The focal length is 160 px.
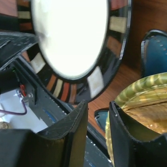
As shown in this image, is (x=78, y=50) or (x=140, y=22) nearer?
(x=140, y=22)

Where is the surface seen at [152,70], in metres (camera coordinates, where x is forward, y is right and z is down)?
(0.126, 0.058, -0.011)

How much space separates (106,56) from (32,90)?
12.55 inches

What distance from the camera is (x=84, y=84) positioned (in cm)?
19.0

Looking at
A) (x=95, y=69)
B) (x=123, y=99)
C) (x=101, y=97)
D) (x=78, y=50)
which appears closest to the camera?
(x=123, y=99)

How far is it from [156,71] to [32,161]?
116mm

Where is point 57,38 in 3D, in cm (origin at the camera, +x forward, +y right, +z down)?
(22.3, -3.5, -6.3)

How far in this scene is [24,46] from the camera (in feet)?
0.796

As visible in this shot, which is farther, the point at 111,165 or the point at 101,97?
the point at 111,165

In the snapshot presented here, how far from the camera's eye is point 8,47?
0.237m

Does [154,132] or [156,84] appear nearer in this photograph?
[154,132]

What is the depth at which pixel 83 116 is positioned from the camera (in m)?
0.112

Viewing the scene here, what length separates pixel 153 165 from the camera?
43 mm

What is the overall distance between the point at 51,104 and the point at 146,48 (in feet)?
1.009

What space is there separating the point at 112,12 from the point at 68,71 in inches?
4.33

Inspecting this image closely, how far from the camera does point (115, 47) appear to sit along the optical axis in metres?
0.135

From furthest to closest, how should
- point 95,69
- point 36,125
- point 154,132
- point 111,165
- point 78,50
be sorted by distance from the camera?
point 36,125
point 111,165
point 78,50
point 95,69
point 154,132

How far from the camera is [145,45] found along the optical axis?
0.401 ft

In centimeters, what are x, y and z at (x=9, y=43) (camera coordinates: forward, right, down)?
(23.4, -10.5, -5.8)

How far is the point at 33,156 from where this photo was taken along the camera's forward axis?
40mm

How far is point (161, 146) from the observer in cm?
3.7

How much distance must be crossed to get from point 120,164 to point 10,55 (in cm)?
22.2
